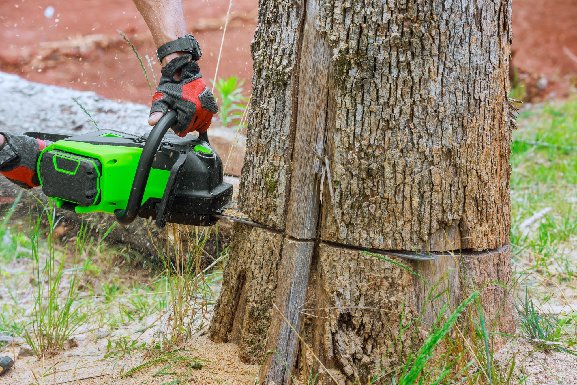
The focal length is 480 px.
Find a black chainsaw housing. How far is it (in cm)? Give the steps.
Location: (159, 154)
Opposite edges: (40, 162), (230, 185)
Size in the image = √((230 - 40)² + (185 - 162)²) = 191 px
Real size ≈ 30.5 cm
Distance from the camera = focal length · real size / size in the image = 480 · 30.5 / 191 = 76.6 cm
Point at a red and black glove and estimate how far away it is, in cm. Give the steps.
Location: (185, 96)
Opposite edges: (172, 59), (198, 132)
Size in the image = √((198 - 172)² + (132 - 59)²) = 77 px
Real size ≈ 12.5 cm
Distance from the camera = focal length · real size / size in the image = 480 · 12.5 / 77 = 77.9 cm
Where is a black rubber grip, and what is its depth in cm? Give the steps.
Location: (145, 168)
Opposite edges: (122, 224), (169, 110)
Size in the image = √((169 - 122)² + (224 - 110)²) = 123 px
Real size ≈ 18.2 cm
Distance from the camera = focal length · real size / size in the image = 480 · 18.2 / 123 = 71.0 cm
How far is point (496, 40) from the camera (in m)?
0.68
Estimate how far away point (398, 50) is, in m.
0.64
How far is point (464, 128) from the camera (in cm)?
67.1
